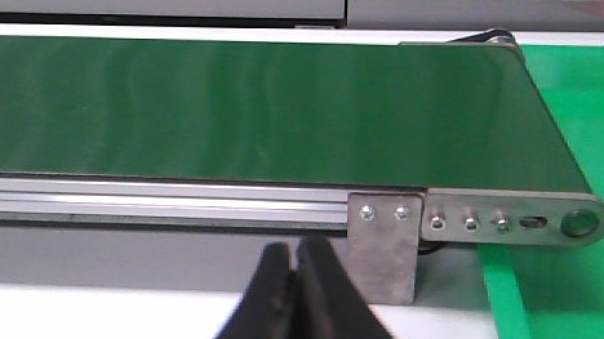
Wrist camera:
### fingertips to the green tray located at (603, 321) under 10 cm? Answer yes or no.
no

